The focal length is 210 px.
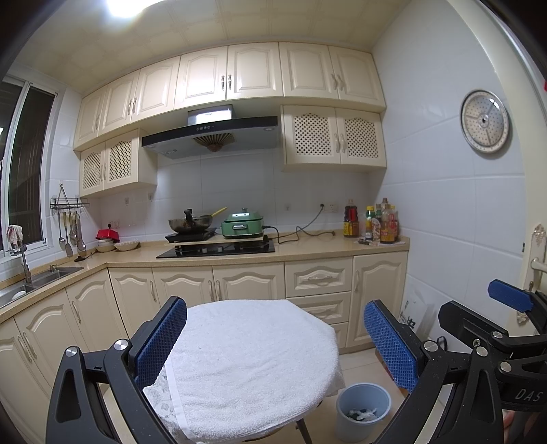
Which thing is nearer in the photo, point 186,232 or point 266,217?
point 186,232

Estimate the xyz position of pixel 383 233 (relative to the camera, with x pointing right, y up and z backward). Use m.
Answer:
(0.715, 0.040, -1.294)

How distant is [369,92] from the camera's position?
1.208 meters

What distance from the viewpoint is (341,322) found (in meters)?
1.363

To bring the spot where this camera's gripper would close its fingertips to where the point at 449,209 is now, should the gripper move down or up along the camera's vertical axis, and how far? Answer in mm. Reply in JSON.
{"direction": "up", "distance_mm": 181}

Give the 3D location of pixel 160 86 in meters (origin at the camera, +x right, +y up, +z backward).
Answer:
(-0.817, 1.119, -1.162)

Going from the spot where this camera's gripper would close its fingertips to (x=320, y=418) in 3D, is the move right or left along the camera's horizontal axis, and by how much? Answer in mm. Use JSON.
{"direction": "right", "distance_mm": 227}

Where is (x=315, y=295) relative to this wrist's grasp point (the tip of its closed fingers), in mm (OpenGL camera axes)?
(265, -311, -1183)

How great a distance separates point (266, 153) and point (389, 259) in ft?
4.033

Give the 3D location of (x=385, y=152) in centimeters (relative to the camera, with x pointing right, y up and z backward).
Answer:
(83.1, 64.3, -137.0)

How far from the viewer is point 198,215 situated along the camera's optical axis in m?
1.722

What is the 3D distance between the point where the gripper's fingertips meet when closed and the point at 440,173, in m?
1.163

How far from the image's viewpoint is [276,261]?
126.4 cm

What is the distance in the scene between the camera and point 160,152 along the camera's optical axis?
1.421 meters

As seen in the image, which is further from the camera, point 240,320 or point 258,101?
point 258,101

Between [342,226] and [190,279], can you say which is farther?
[342,226]

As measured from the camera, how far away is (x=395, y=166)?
125.7 cm

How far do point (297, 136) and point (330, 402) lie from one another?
5.259 ft

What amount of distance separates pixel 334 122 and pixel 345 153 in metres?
0.245

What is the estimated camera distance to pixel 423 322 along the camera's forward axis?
981mm

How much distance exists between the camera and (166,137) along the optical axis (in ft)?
3.863

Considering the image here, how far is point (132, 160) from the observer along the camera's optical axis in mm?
1336

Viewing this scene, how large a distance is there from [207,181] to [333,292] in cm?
127.6

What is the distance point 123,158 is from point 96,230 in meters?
0.744

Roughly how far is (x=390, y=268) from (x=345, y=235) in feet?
1.450
